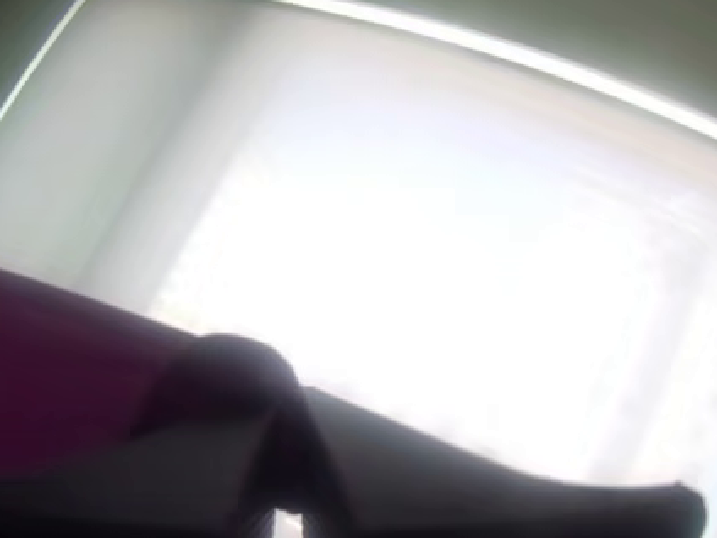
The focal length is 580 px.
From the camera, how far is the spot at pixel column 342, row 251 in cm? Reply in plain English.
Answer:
It's 95.4 centimeters away.
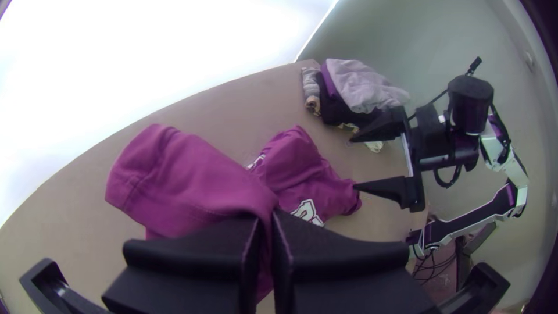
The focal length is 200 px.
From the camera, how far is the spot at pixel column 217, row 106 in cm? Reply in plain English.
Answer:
It's 39.9 centimeters away.
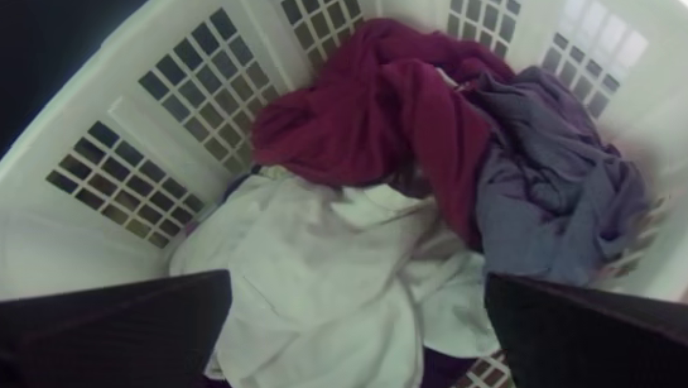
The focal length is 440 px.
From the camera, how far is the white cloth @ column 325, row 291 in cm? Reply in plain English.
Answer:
It's 36.8 centimeters away.
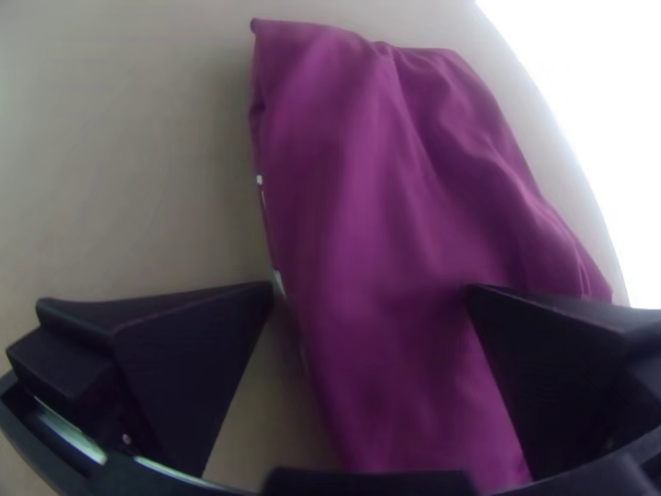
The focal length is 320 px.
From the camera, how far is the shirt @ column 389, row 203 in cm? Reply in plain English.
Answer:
It's 10.2 centimeters away.
